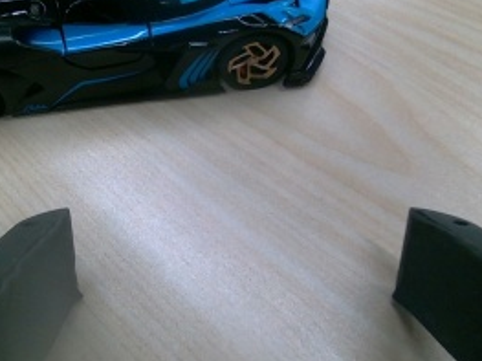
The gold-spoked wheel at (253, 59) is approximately 2.1 cm in width.
